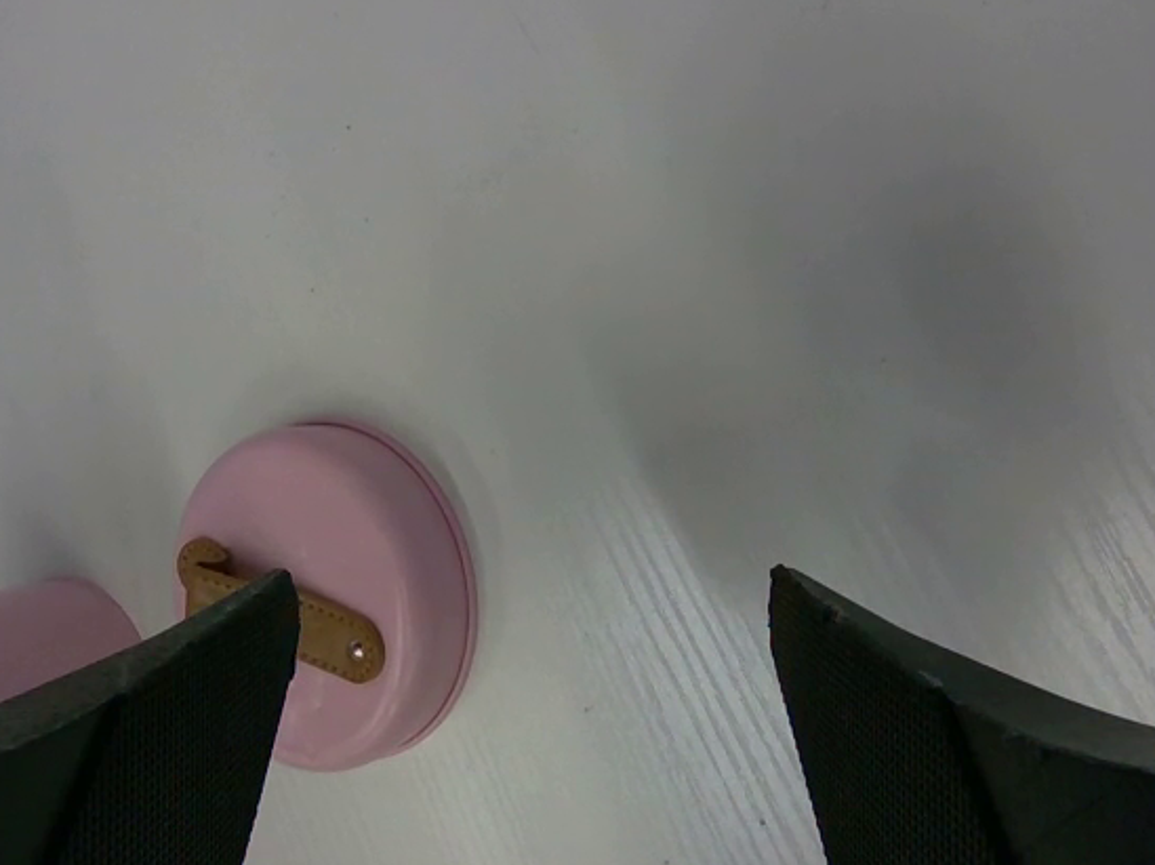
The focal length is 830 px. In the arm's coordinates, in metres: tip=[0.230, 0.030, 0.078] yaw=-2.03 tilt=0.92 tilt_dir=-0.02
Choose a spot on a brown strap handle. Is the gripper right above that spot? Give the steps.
Brown strap handle: pixel (339, 640)
Where the gripper would land: (657, 540)
Error right in the image ≈ -0.082 m
Error up in the image ≈ -0.030 m
Image right, in the arm's axes = (cos(yaw), sin(yaw)) = (cos(-2.03), sin(-2.03)) = (-0.443, -0.896)
Image up, in the arm's axes = (-sin(yaw), cos(yaw)) = (0.896, -0.443)
Move = error right · image right + error up · image up = -0.082 · (-0.443, -0.896) + (-0.030) · (0.896, -0.443) = (0.009, 0.087) m
Goal = tip + move = (0.230, 0.030) + (0.009, 0.087) = (0.239, 0.117) m
Length of the move = √(0.009² + 0.087²) = 0.087 m
Lined up (within 0.02 m)? 0.087 ≥ 0.02, so no
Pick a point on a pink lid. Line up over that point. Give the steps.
Pink lid: pixel (325, 501)
Where the gripper would land: (657, 540)
Error right in the image ≈ -0.088 m
Error up in the image ≈ 0.008 m
Image right, in the arm's axes = (cos(yaw), sin(yaw)) = (cos(-2.03), sin(-2.03)) = (-0.443, -0.896)
Image up, in the arm's axes = (-sin(yaw), cos(yaw)) = (0.896, -0.443)
Move = error right · image right + error up · image up = -0.088 · (-0.443, -0.896) + 0.008 · (0.896, -0.443) = (0.046, 0.075) m
Goal = tip + move = (0.230, 0.030) + (0.046, 0.075) = (0.276, 0.105) m
Length of the move = √(0.046² + 0.075²) = 0.088 m
Lined up before moving (within 0.02 m)? 0.088 ≥ 0.02, so no
